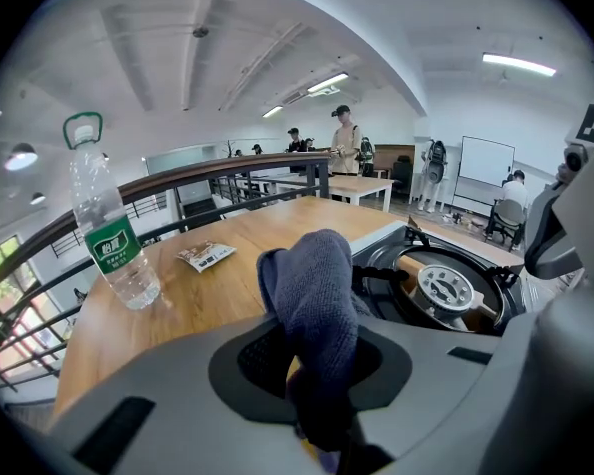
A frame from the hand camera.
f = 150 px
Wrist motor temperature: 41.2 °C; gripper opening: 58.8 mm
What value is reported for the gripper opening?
58.8 mm
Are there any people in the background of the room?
Yes, several people can be seen in the background.
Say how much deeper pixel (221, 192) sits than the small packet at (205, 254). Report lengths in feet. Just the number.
12
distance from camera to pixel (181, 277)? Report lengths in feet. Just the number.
1
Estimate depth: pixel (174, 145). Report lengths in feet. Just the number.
12
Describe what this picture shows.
A wide-angle view of a bright indoor room with a wooden table holding a bottle and a small packet, a bluish-grey cloth item in front, a stove-like appliance on the right, and several people in the background.
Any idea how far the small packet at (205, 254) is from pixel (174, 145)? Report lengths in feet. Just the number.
19
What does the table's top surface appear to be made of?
It appears to be made of wood.
